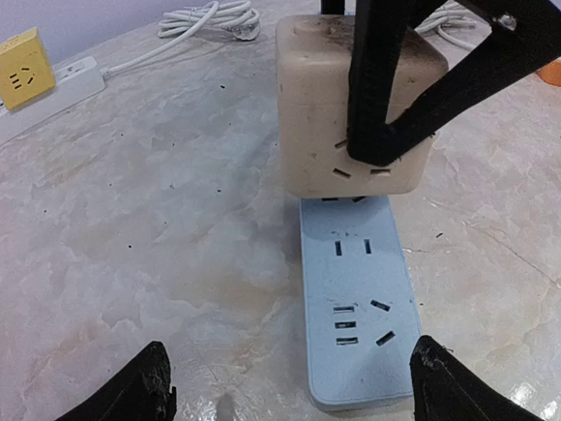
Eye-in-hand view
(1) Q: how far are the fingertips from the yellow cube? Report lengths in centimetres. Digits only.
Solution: 34.2
